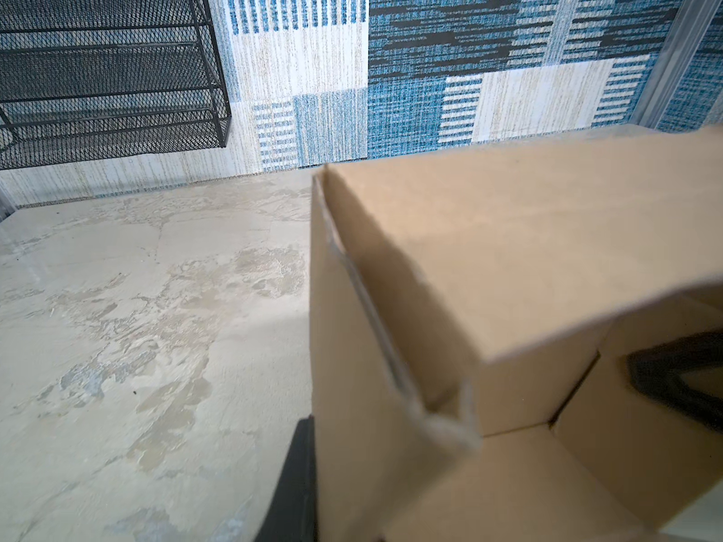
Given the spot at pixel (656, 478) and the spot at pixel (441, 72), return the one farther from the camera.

the spot at pixel (441, 72)

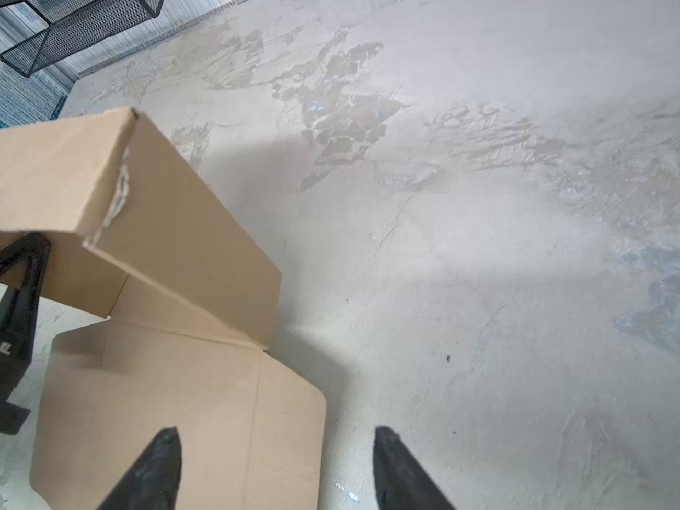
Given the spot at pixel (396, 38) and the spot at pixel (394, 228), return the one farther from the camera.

the spot at pixel (396, 38)

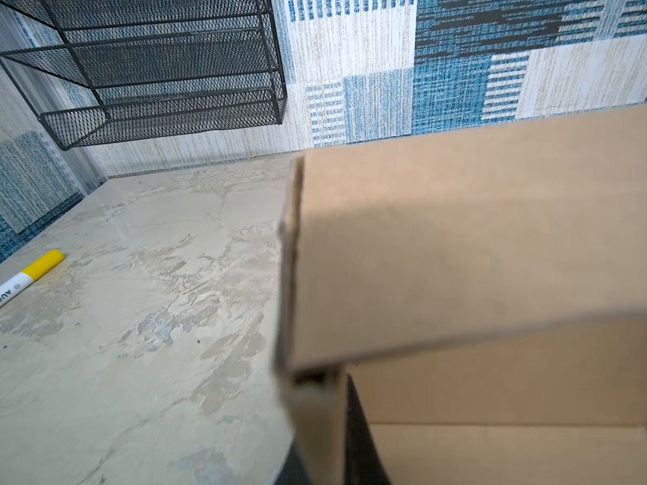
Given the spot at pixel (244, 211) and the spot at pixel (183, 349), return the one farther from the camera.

the spot at pixel (244, 211)

